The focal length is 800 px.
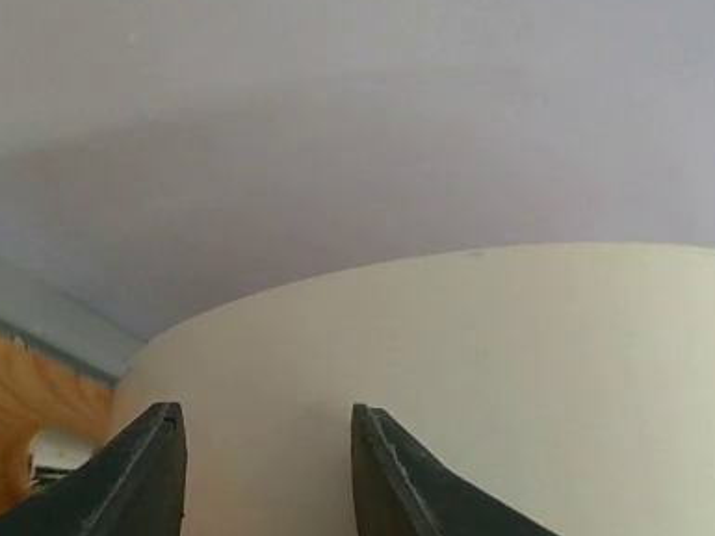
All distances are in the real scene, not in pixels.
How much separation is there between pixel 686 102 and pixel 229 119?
4.51 inches

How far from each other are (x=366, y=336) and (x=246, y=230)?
110 mm

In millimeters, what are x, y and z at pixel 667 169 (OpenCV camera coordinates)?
(85, -27, 232)

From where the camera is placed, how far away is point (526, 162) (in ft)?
0.75

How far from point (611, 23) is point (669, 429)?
0.307ft

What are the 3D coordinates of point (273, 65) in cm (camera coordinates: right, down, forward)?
(-2.1, -4.9, 19.6)

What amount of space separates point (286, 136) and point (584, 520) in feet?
0.42

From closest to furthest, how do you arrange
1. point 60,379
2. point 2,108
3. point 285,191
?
point 2,108 → point 285,191 → point 60,379

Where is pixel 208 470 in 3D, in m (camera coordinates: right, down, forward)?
(-0.030, 0.040, 0.154)

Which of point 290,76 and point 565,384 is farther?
point 290,76

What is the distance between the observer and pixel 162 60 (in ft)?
0.64

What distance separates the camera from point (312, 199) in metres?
0.24

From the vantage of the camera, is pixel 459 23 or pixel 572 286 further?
pixel 459 23

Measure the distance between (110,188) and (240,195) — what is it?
0.129 feet

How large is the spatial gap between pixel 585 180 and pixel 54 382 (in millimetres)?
185

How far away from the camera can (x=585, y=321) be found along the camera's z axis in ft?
0.50

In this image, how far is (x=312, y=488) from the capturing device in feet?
0.48

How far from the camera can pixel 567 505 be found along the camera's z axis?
134 millimetres

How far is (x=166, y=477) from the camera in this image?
11.4cm

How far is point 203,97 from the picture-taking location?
205 mm

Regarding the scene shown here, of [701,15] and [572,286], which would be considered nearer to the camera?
[572,286]

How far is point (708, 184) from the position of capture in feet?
0.78

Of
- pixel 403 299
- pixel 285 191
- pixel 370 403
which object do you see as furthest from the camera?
pixel 285 191
